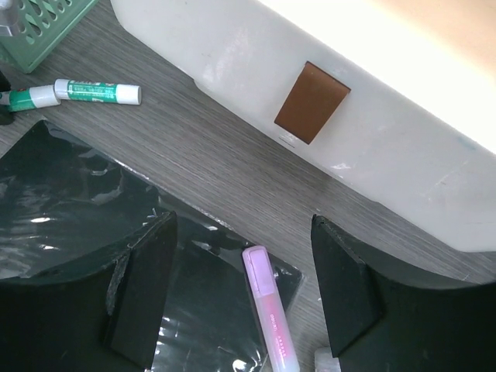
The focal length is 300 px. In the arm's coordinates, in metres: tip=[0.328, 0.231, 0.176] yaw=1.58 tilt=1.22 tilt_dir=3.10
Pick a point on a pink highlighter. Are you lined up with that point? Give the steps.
Pink highlighter: at (271, 315)
Spot straight below the gripper: (221, 256)
Error right in the picture ≈ 0.046 m
Error up in the picture ≈ -0.052 m
Picture right, in the arm's axes = (cos(yaw), sin(yaw)) = (cos(1.58), sin(1.58)) = (-0.009, 1.000)
Picture up, in the arm's axes = (-sin(yaw), cos(yaw)) = (-1.000, -0.009)
Move = error right × picture right + error up × picture up = 0.046 × (-0.009, 1.000) + (-0.052) × (-1.000, -0.009) = (0.052, 0.046) m
Target = tip + move = (0.328, 0.231) + (0.052, 0.046) = (0.380, 0.277) m
Distance to move = √(0.052² + 0.046²) = 0.069 m
Lined up (within 0.02 m)? 0.069 ≥ 0.02, so no
